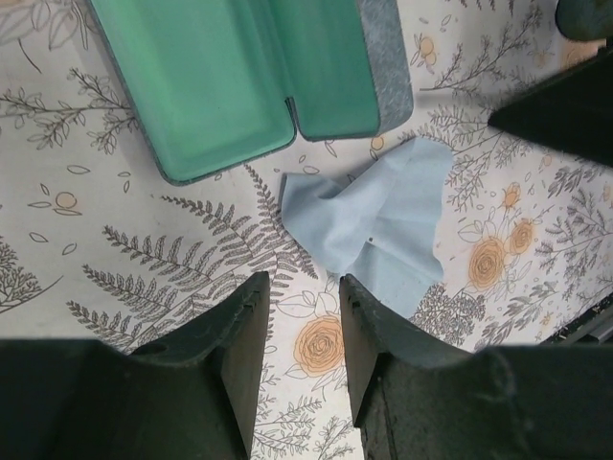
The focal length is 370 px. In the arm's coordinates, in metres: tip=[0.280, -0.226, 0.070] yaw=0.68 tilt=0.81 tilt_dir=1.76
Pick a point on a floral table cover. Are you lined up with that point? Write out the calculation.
Floral table cover: pixel (116, 254)
Spot straight below the gripper: (254, 251)
Error right in the image ~ -0.067 m
Error up in the image ~ 0.005 m
Image right, in the arm's axes = (cos(yaw), sin(yaw)) = (cos(0.68), sin(0.68)) = (0.778, 0.629)
Image up, in the arm's axes = (-sin(yaw), cos(yaw)) = (-0.629, 0.778)
Move = error right * image right + error up * image up = -0.067 * (0.778, 0.629) + 0.005 * (-0.629, 0.778) = (-0.055, -0.038) m
New position = tip + move = (0.280, -0.226) + (-0.055, -0.038) = (0.225, -0.264) m
Length of the move = sqrt((-0.055)**2 + (-0.038)**2) = 0.067 m
Lined up (within 0.02 m)? 0.067 >= 0.02, so no
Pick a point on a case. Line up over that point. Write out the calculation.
Case: pixel (222, 77)
Spot straight below the gripper: (254, 251)
Error right in the image ~ -0.016 m
Error up in the image ~ 0.086 m
Image right, in the arm's axes = (cos(yaw), sin(yaw)) = (cos(0.68), sin(0.68)) = (0.778, 0.629)
Image up, in the arm's axes = (-sin(yaw), cos(yaw)) = (-0.629, 0.778)
Move = error right * image right + error up * image up = -0.016 * (0.778, 0.629) + 0.086 * (-0.629, 0.778) = (-0.067, 0.057) m
New position = tip + move = (0.280, -0.226) + (-0.067, 0.057) = (0.213, -0.169) m
Length of the move = sqrt((-0.067)**2 + 0.057**2) = 0.088 m
Already lined up (within 0.02 m)? 0.088 >= 0.02, so no
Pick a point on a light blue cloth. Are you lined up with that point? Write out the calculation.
Light blue cloth: pixel (369, 229)
Spot straight below the gripper: (254, 251)
Error right in the image ~ 0.066 m
Error up in the image ~ 0.011 m
Image right, in the arm's axes = (cos(yaw), sin(yaw)) = (cos(0.68), sin(0.68)) = (0.778, 0.629)
Image up, in the arm's axes = (-sin(yaw), cos(yaw)) = (-0.629, 0.778)
Move = error right * image right + error up * image up = 0.066 * (0.778, 0.629) + 0.011 * (-0.629, 0.778) = (0.044, 0.050) m
New position = tip + move = (0.280, -0.226) + (0.044, 0.050) = (0.324, -0.176) m
Length of the move = sqrt(0.044**2 + 0.050**2) = 0.067 m
Lined up (within 0.02 m)? 0.067 >= 0.02, so no
